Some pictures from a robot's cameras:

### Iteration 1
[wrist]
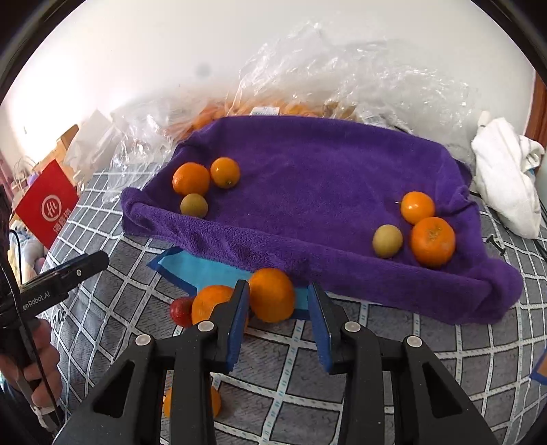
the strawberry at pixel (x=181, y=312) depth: 12.7 centimetres
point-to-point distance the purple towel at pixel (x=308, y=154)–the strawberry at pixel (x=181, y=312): 22.2 centimetres
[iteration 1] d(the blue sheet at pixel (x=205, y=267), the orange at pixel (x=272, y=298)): 7.4 centimetres

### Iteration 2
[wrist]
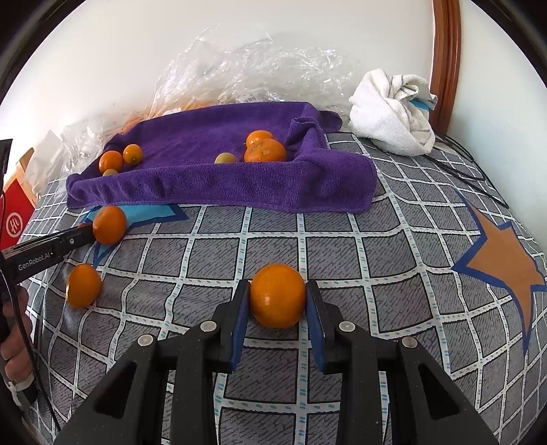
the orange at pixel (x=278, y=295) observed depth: 10.2 centimetres
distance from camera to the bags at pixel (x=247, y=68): 33.3 centimetres
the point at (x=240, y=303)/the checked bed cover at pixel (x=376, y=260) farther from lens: the checked bed cover at pixel (x=376, y=260)
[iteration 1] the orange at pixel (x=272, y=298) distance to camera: 12.3 centimetres
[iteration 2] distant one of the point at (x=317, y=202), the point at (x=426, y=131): the point at (x=426, y=131)
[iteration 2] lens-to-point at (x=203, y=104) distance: 35.1 centimetres
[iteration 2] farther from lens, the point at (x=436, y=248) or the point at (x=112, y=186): the point at (x=112, y=186)
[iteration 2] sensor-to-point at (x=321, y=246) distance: 14.7 centimetres
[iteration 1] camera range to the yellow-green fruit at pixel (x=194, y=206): 18.6 centimetres
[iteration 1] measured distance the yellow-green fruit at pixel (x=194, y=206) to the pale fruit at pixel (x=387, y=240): 16.9 centimetres
